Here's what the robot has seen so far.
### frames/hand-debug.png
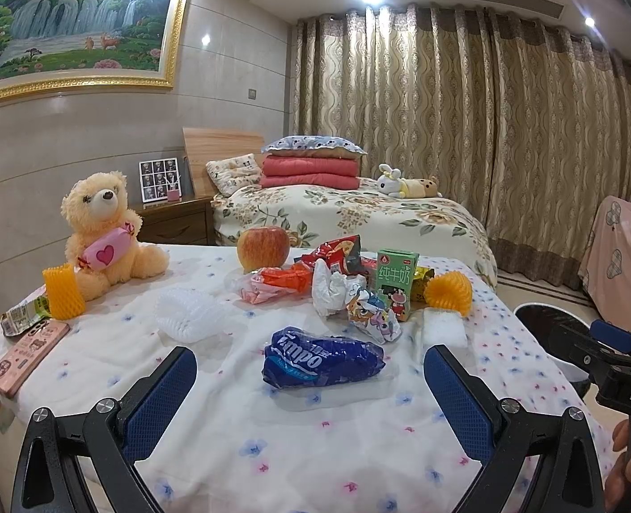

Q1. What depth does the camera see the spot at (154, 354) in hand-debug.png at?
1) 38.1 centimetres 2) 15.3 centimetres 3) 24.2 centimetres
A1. 3

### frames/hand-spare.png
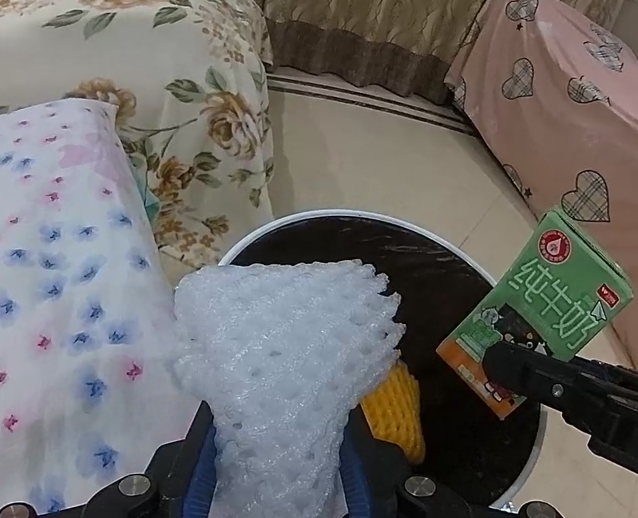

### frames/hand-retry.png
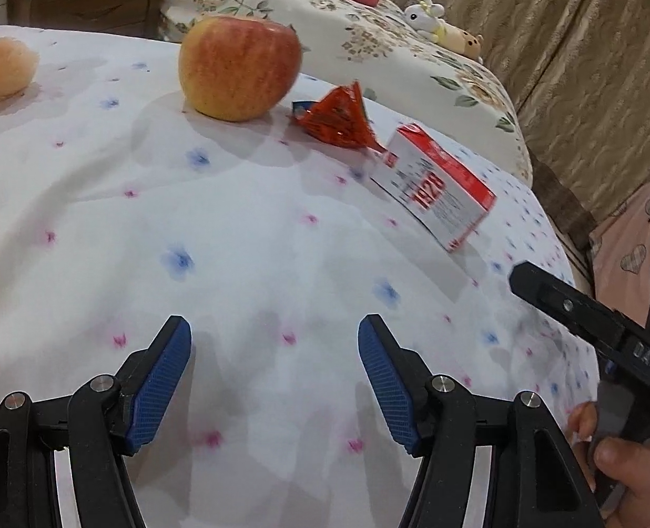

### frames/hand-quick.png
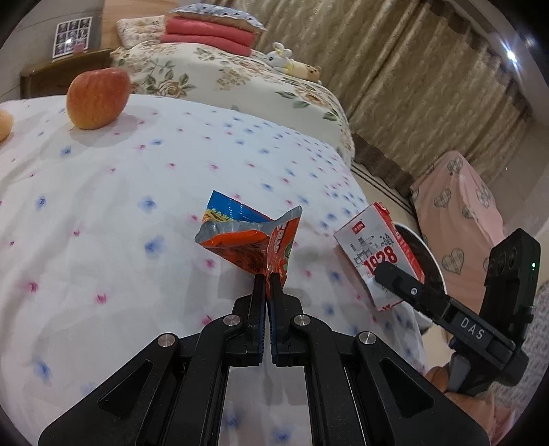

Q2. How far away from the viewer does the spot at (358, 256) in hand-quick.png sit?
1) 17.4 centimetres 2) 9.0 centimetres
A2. 1

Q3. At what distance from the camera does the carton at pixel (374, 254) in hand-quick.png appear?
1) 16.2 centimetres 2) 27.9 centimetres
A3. 1

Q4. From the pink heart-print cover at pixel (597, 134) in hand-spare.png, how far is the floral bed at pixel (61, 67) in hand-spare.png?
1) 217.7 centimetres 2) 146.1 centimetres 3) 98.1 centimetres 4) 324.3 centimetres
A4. 2

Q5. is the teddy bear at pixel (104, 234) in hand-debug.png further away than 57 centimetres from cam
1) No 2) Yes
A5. 1

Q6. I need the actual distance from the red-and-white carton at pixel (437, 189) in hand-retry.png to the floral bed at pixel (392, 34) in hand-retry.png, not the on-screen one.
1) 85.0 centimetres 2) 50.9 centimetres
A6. 1

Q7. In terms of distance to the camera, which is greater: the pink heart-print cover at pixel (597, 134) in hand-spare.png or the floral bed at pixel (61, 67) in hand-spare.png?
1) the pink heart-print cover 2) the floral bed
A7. 1

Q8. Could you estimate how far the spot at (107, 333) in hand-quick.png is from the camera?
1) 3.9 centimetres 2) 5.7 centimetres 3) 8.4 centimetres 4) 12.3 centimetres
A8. 3

